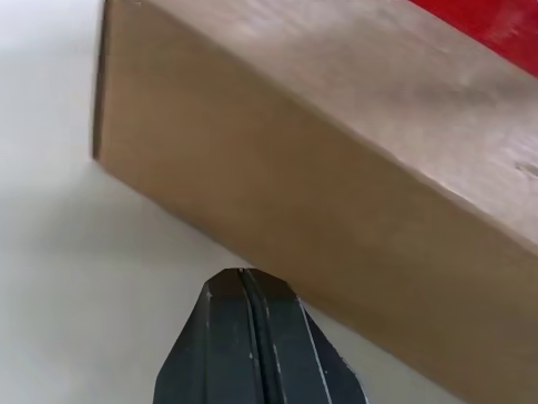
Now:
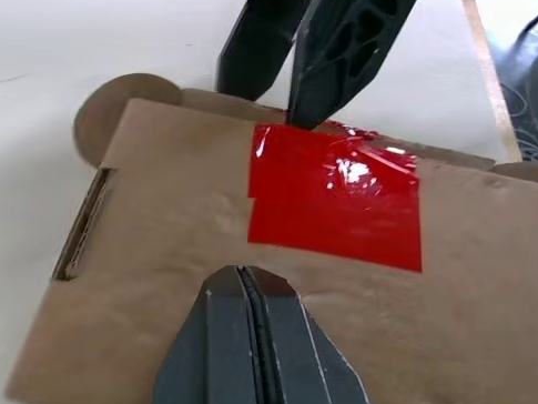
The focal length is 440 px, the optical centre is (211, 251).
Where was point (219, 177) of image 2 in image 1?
out of view
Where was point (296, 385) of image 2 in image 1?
on the gripper
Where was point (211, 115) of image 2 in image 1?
out of view
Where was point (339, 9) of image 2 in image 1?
out of view
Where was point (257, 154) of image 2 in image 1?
out of view
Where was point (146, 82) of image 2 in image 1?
out of view
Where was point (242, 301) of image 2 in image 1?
on the gripper
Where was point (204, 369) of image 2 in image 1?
on the gripper
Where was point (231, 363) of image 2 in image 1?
on the gripper
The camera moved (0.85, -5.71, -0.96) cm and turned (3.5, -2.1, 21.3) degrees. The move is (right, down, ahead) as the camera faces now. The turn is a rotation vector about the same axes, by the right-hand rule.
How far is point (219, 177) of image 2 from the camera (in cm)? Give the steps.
In image 1: out of view, so can't triangulate
Estimated depth ≈ 11.9 cm
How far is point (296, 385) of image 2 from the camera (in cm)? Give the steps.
In image 1: it moves with the camera, so can't triangulate
Estimated depth ≈ 6.1 cm
